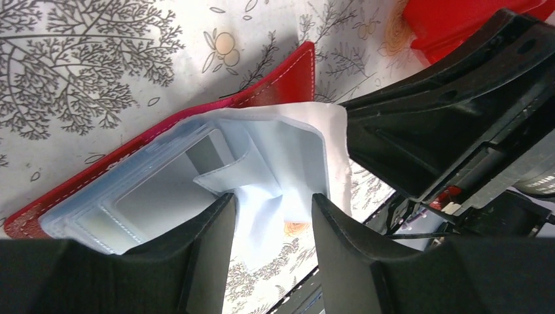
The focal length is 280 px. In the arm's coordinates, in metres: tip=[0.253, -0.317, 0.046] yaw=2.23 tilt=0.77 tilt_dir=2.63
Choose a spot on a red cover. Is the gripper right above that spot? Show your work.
Red cover: pixel (286, 87)
Going straight down, the gripper lands at: (261, 185)
Error right in the image ~ 0.032 m
Error up in the image ~ 0.043 m
Image right, in the arm's axes = (cos(yaw), sin(yaw)) = (cos(2.23), sin(2.23)) = (-0.612, 0.790)
Image up, in the arm's axes = (-sin(yaw), cos(yaw)) = (-0.790, -0.612)
Move = error right * image right + error up * image up = 0.032 * (-0.612, 0.790) + 0.043 * (-0.790, -0.612) = (-0.054, -0.001) m
Target = tip + move = (0.253, -0.317) + (-0.054, -0.001) = (0.199, -0.318) m
Length of the move = sqrt((-0.054)**2 + (-0.001)**2) = 0.054 m
Lined up (within 0.02 m)? 0.054 >= 0.02, so no
